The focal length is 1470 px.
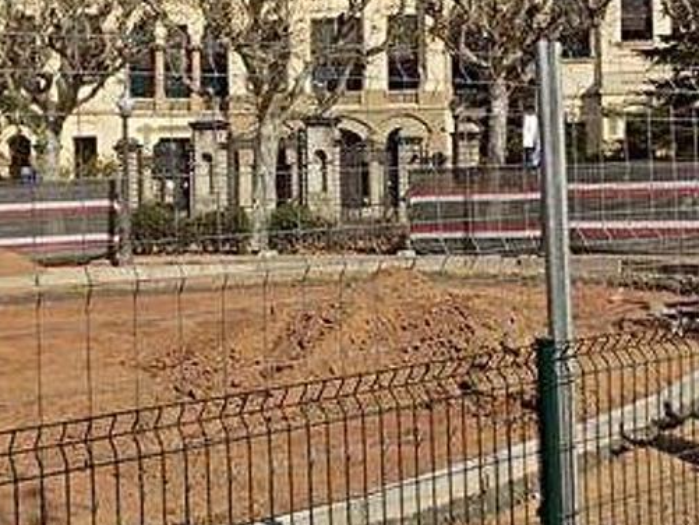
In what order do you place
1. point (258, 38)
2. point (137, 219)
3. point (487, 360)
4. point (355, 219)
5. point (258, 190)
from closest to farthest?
point (487, 360) → point (258, 190) → point (355, 219) → point (137, 219) → point (258, 38)

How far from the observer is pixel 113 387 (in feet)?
38.4

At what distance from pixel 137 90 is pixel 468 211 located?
18.3 metres

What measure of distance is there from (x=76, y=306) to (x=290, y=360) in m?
8.41

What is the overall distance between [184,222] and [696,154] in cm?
804

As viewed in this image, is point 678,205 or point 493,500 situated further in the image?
point 678,205

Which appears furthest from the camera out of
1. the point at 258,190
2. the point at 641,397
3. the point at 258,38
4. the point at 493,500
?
the point at 258,38

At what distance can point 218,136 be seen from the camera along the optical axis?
24548 millimetres

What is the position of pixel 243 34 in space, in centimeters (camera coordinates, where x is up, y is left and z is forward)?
(514, 239, 3297)

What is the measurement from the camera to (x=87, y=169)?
34.2 m

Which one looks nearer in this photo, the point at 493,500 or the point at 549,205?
the point at 549,205

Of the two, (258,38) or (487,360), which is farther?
(258,38)

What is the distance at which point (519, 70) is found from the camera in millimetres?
35298

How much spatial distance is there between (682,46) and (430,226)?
802 inches

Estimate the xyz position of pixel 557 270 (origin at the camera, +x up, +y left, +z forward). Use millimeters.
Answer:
(-25, -690, 4870)

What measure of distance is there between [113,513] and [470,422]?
9.15ft

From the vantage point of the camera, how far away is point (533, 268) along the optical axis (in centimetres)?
1962

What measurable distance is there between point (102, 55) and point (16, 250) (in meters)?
3.42

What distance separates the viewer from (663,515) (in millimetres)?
6900

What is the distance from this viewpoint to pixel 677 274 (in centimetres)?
1869

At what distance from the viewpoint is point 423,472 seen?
781cm

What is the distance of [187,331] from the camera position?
14470 millimetres

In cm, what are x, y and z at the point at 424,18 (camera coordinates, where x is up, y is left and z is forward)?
(661, -204, 3970)
